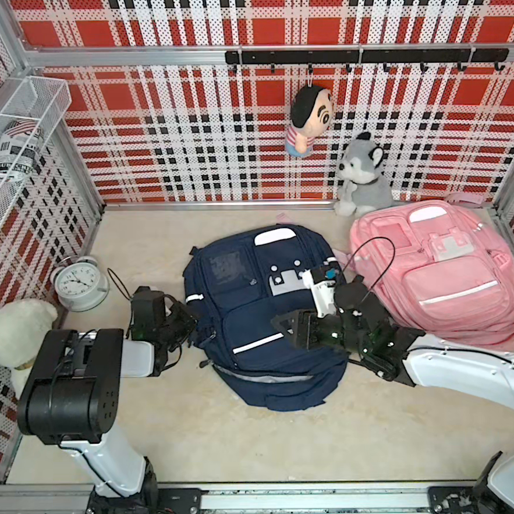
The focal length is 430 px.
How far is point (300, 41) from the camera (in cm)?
91.5
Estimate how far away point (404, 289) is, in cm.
99.2
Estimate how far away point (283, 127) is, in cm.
109.0
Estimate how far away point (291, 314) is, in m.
0.764
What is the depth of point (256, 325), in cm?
94.5
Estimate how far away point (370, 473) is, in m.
0.799
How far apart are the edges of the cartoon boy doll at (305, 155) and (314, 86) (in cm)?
15.4
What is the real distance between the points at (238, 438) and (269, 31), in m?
0.831
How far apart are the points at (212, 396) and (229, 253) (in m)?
0.343
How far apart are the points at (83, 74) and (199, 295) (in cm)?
56.6
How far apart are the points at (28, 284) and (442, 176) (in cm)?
110.3
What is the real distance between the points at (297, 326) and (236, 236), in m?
0.423
